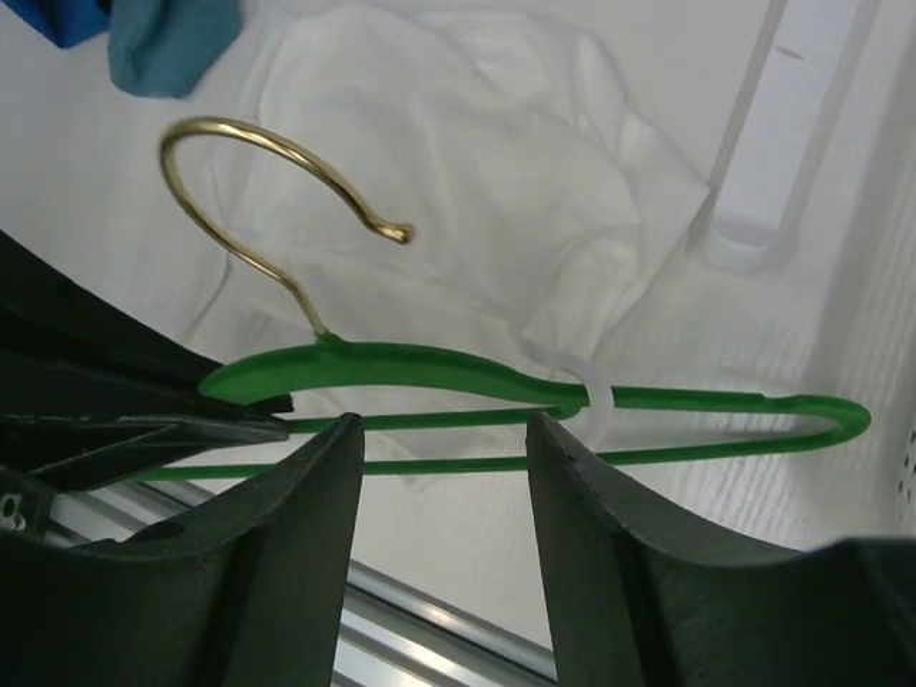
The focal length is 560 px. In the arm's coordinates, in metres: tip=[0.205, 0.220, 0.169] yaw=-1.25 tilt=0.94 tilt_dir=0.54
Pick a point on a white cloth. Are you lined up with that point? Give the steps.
White cloth: at (484, 128)
Going straight down, the gripper lands at: (529, 395)
Gap right in the picture ≈ -0.024 m
Gap up in the picture ≈ 0.145 m
Picture right, in the arm's axes = (cos(yaw), sin(yaw)) = (cos(-1.25), sin(-1.25)) = (0.315, -0.949)
Picture up, in the arm's axes = (-sin(yaw), cos(yaw)) = (0.949, 0.315)
Move = gap right * picture right + gap up * picture up = -0.024 * (0.315, -0.949) + 0.145 * (0.949, 0.315) = (0.130, 0.068) m
Goal = tip + move = (0.205, 0.220) + (0.130, 0.068) = (0.335, 0.288) m
Distance to move = sqrt(0.130^2 + 0.068^2) = 0.147 m
Lined up (within 0.02 m)? 0.147 >= 0.02, so no
